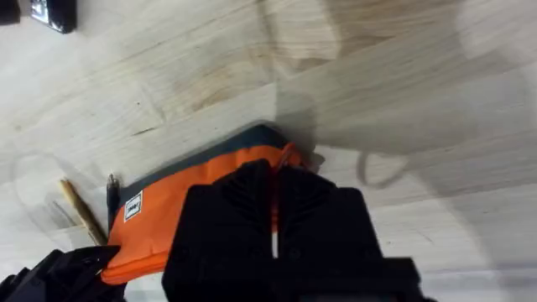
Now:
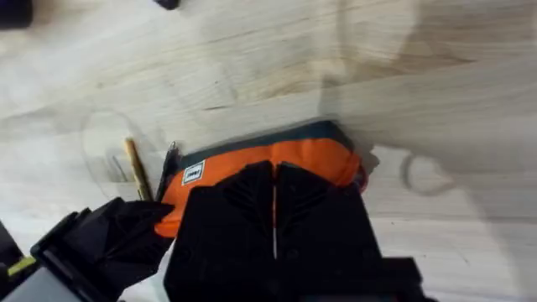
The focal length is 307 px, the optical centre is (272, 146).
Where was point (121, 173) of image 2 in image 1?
[66, 217]
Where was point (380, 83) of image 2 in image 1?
[305, 76]
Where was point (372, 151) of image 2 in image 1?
[315, 150]
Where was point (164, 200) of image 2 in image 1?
[109, 242]
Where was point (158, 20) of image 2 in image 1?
[59, 46]
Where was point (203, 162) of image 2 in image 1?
[141, 193]
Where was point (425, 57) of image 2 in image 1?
[343, 41]
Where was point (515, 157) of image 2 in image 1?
[453, 128]
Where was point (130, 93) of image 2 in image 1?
[52, 131]
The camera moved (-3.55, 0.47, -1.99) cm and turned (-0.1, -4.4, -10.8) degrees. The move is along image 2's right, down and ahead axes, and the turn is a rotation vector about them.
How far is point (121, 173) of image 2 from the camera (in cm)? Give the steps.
In image 1: (66, 217)
Lens distortion: small
Corrected for the turn = (66, 217) rotated by (0.1, 4.4, 10.8) degrees = (90, 177)
Parallax in x = 90 - 121 = -31 px
Pixels from centre = 90 - 272 = -182 px
Depth = (focal length × move right - pixels from centre × move ahead) / parallax = (307 × (-3.55) - (-182) × (-1.99)) / (-31) = (-1089.85 - 362.18) / (-31) = -1452.03 / (-31) = 46.8 cm
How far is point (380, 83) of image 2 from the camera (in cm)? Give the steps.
In image 1: (305, 76)
Lens distortion: small
Corrected for the turn = (305, 76) rotated by (0.1, 4.4, 10.8) degrees = (342, 84)
Parallax in x = 342 - 380 = -38 px
Pixels from centre = 342 - 272 = 70 px
Depth = (focal length × move right - pixels from centre × move ahead) / parallax = (307 × (-3.55) - 70 × (-1.99)) / (-38) = (-1089.85 - (-139.3)) / (-38) = -950.55 / (-38) = 25.0 cm
